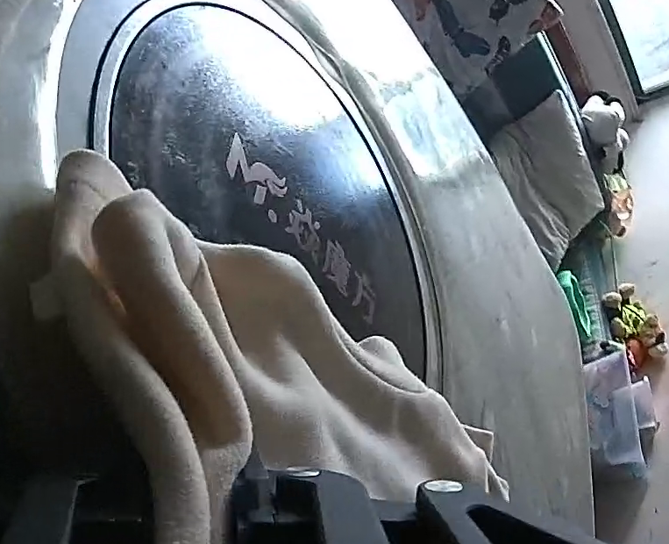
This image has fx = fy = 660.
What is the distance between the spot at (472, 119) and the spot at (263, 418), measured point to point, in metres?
2.272 m.
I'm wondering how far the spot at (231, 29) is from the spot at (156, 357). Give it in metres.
0.207 m.
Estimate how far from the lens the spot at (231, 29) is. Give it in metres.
0.287 m.
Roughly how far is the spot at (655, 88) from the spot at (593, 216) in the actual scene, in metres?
1.227 m.
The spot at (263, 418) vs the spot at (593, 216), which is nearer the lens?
The spot at (263, 418).
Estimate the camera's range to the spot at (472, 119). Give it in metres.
2.296 m.
